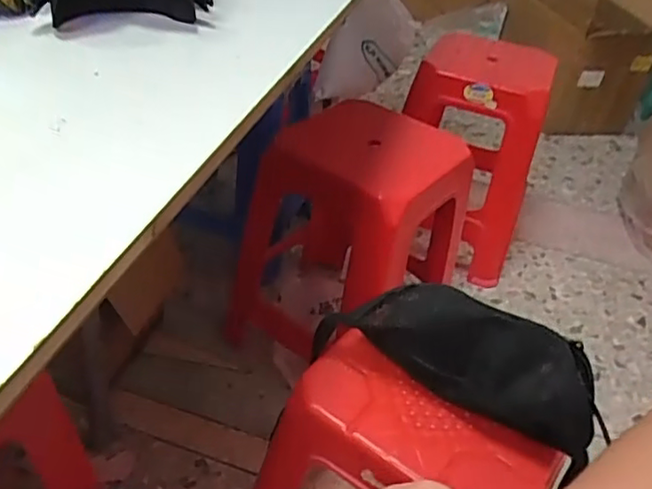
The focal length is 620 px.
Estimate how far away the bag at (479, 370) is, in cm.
64.2
